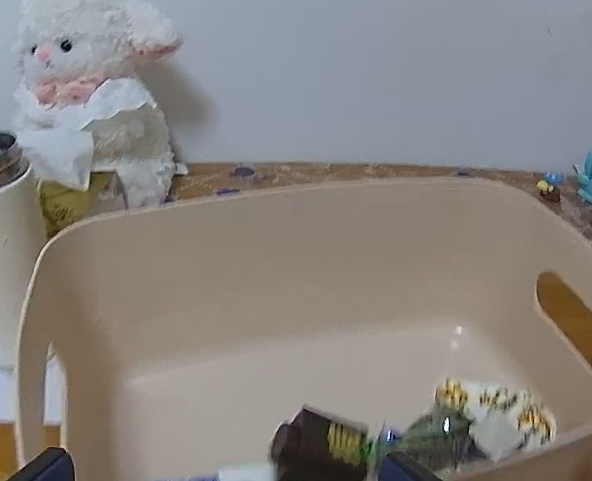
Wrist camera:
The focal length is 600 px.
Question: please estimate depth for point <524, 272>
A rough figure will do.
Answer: Close to 37 centimeters.

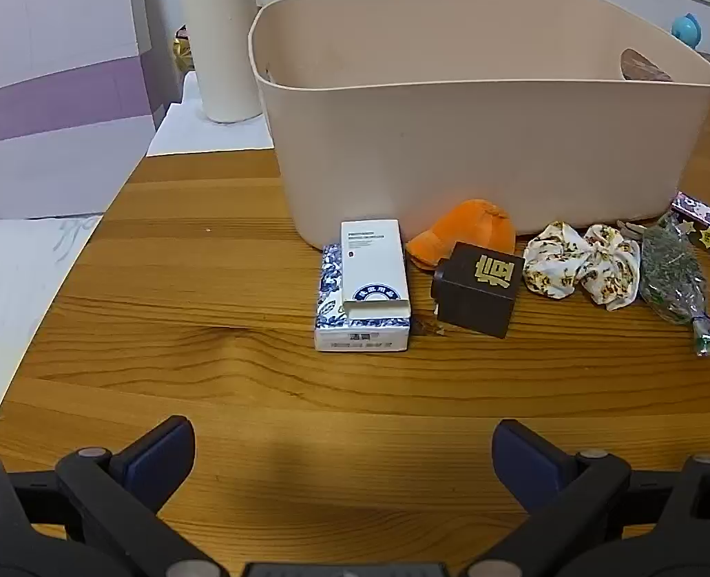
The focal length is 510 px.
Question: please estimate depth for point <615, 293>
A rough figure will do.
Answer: Close to 26 centimeters.

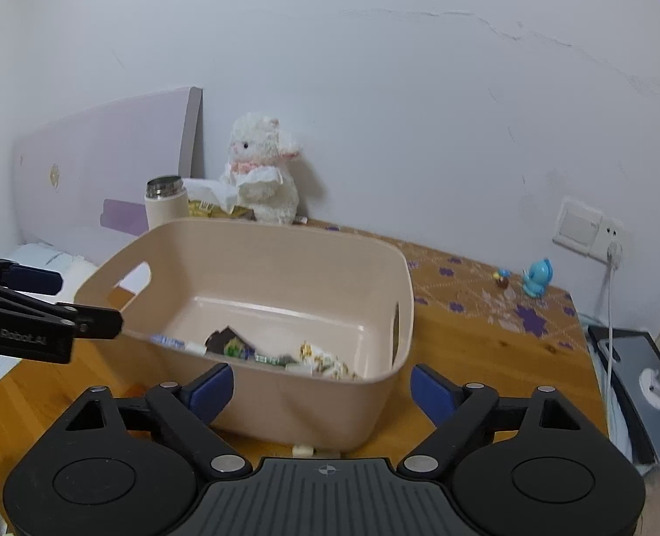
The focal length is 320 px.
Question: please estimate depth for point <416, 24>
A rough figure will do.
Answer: Close to 44 centimeters.

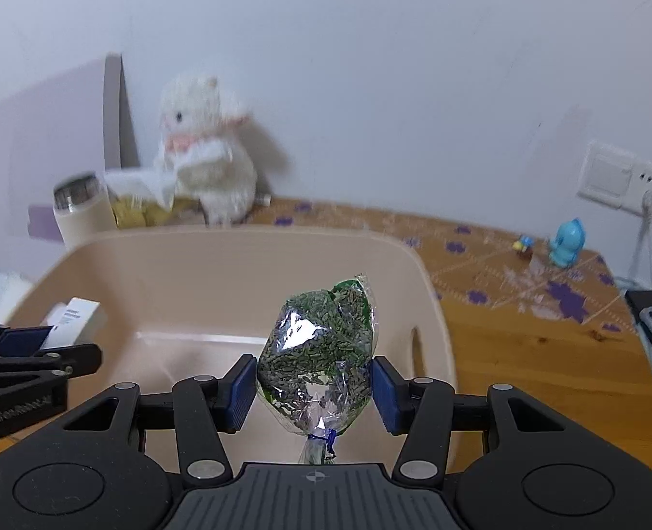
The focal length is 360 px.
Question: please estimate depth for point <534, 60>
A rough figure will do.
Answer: Close to 37 centimeters.

